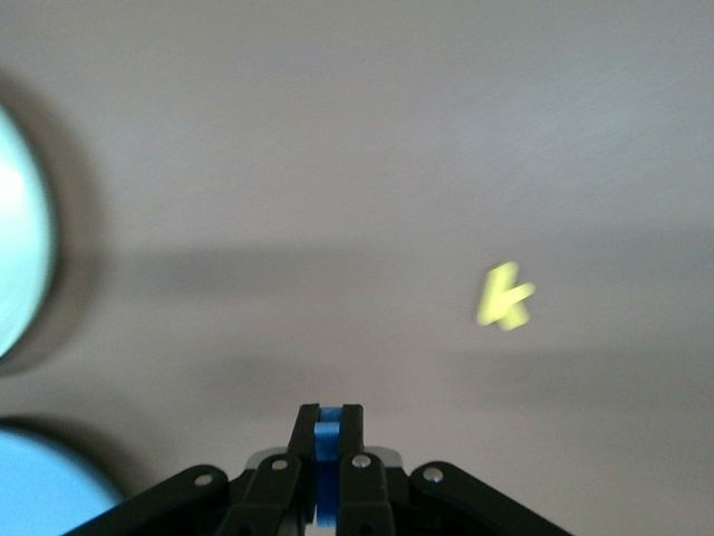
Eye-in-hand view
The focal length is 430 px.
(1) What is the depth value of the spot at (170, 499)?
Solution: About 10.0 cm.
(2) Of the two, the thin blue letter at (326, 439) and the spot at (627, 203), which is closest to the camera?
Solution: The thin blue letter at (326, 439).
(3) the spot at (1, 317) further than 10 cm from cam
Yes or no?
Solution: Yes.
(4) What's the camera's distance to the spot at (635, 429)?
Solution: About 25.9 cm.
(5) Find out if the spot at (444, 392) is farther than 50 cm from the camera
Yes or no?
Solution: No.
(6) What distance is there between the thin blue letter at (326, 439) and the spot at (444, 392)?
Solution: About 14.5 cm.
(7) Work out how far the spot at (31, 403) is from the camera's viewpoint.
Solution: About 28.1 cm.
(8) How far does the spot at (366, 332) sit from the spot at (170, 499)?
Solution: About 16.9 cm.
